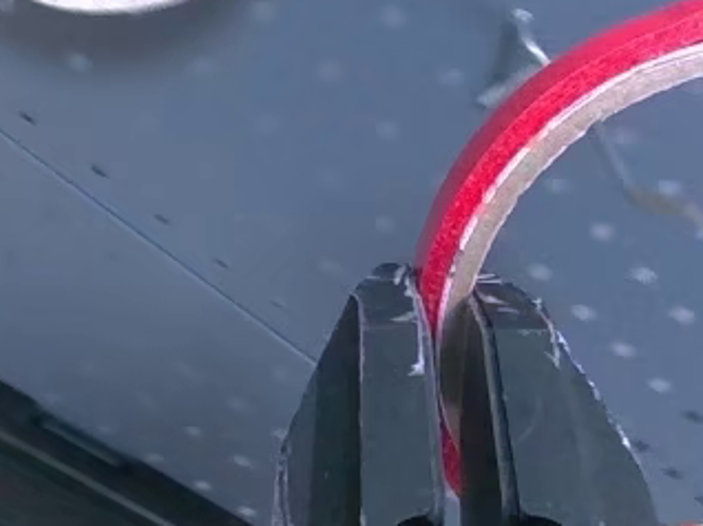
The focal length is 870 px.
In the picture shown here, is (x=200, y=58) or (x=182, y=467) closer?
(x=200, y=58)

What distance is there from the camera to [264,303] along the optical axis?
0.980 ft

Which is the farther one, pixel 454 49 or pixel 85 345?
pixel 85 345

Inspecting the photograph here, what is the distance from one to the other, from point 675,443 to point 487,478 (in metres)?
0.273

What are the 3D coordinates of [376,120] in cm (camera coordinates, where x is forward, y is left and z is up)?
(25.6, -0.8, 4.2)

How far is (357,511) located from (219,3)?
18.0cm

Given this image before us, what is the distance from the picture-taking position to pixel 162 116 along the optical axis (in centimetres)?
25.5

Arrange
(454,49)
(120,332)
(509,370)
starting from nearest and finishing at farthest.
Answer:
(509,370) < (454,49) < (120,332)

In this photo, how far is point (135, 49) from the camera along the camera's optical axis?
242 millimetres

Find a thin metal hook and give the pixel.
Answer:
(529,56)

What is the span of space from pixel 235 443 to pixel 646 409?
157 millimetres

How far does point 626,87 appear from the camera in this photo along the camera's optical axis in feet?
0.386

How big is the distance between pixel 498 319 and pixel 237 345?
209mm

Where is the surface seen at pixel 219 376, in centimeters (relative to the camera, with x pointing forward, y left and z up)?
(32.1, 4.7, -4.1)

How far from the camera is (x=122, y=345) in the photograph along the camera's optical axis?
31.3 centimetres

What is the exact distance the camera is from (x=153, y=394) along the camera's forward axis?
1.073 feet

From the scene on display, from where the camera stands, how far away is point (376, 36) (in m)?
0.240

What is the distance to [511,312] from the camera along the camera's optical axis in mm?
114
